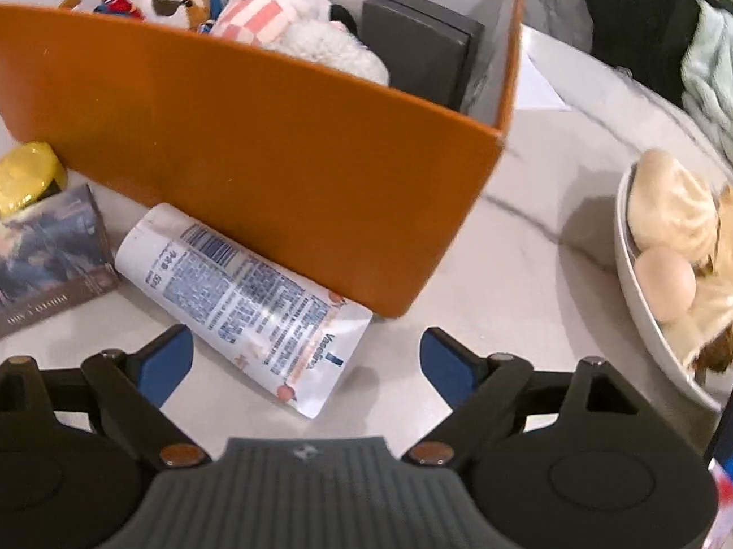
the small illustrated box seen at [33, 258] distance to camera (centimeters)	18
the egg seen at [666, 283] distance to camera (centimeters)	17
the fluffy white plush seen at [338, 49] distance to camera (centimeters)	20
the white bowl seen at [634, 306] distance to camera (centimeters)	17
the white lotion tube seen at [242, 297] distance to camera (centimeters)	18
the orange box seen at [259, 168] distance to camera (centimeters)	15
